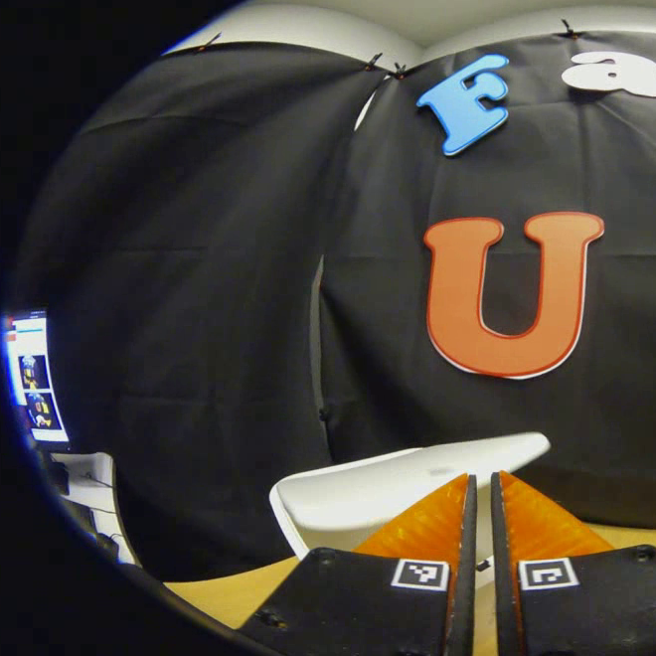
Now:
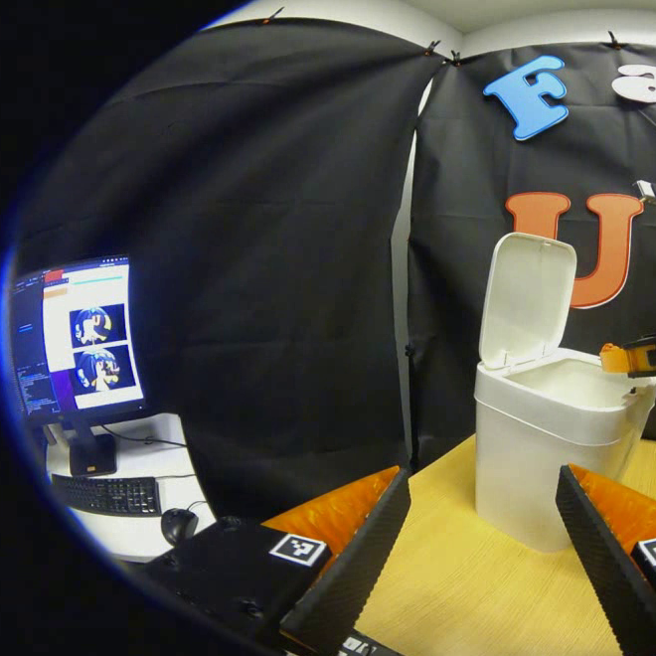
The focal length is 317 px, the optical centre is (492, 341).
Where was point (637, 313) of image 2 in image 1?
[596, 384]
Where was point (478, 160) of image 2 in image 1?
[405, 186]
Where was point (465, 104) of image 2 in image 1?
[398, 120]
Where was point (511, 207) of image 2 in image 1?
[430, 240]
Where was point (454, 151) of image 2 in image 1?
[378, 176]
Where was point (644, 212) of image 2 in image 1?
[605, 234]
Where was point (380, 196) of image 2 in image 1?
[299, 236]
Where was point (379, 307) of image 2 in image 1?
[299, 364]
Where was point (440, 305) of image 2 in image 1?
[363, 363]
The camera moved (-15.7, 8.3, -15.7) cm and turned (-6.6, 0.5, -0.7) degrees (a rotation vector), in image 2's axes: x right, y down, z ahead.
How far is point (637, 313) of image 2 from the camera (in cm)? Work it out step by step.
In image 1: (596, 384)
Lens distortion: too large to triangulate
Depth ≈ 62.1 cm
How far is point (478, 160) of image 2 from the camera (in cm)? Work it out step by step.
In image 1: (405, 186)
Lens distortion: too large to triangulate
Depth ≈ 71.7 cm
